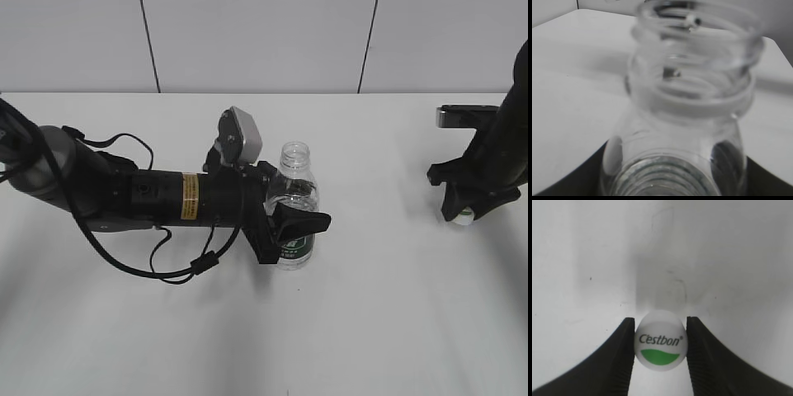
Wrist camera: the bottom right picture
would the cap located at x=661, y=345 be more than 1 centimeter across yep
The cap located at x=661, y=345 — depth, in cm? about 11.0 centimeters
